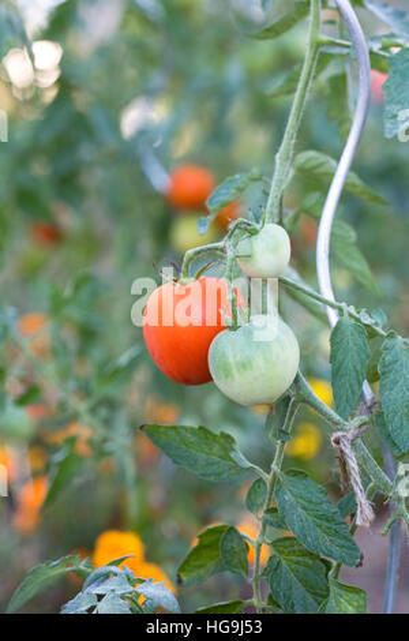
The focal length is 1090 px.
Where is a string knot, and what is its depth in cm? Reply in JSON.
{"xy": [353, 472], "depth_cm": 65.0}
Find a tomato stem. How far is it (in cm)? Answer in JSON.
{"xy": [269, 499], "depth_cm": 72.8}
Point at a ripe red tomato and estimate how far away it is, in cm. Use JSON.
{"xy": [186, 326], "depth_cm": 71.1}
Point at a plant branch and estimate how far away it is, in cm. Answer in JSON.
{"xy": [329, 303], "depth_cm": 68.6}
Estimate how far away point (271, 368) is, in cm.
65.3
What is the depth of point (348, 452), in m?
0.656
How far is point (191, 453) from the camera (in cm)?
73.8
